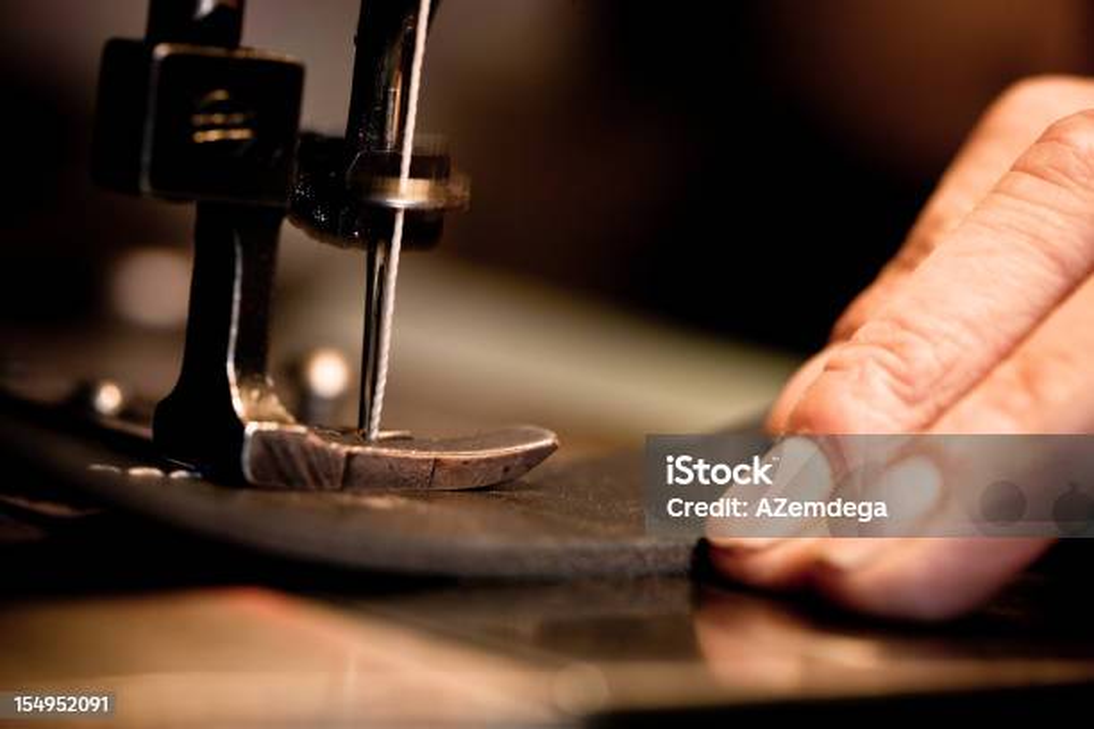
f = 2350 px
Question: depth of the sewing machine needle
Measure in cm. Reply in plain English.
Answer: The range from the camera to the sewing machine needle is 26.7cm.

